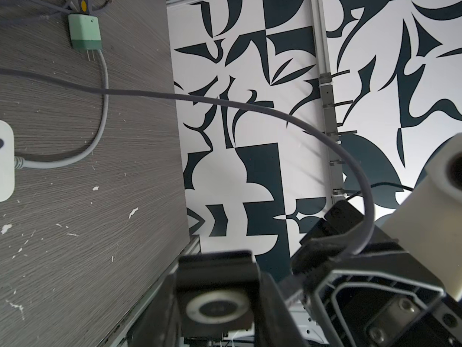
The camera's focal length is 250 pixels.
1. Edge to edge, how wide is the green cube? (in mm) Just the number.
43
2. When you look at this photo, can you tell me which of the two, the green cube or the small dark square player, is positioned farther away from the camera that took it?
green cube
